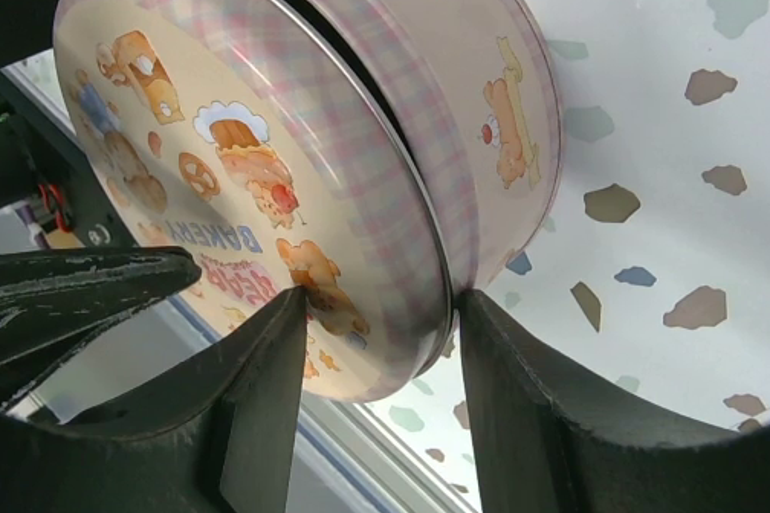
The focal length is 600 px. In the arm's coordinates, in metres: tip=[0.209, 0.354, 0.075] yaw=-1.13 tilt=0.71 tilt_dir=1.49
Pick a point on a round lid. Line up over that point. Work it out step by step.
Round lid: pixel (240, 148)
Spot straight below the gripper: (380, 302)
Offset right in the image: about -0.024 m
Offset up in the image: about 0.041 m
Image right, in the arm's axes = (cos(yaw), sin(yaw)) = (cos(-1.13), sin(-1.13)) = (0.427, -0.904)
Image up, in the arm's axes = (-sin(yaw), cos(yaw)) = (0.904, 0.427)
Move = offset right * image right + offset up * image up = -0.024 * (0.427, -0.904) + 0.041 * (0.904, 0.427) = (0.027, 0.039) m
New position = tip + move = (0.209, 0.354) + (0.027, 0.039) = (0.236, 0.393) m
Distance to move = sqrt(0.027^2 + 0.039^2) = 0.047 m
Lined up to begin with (within 0.02 m)? 0.047 >= 0.02, so no
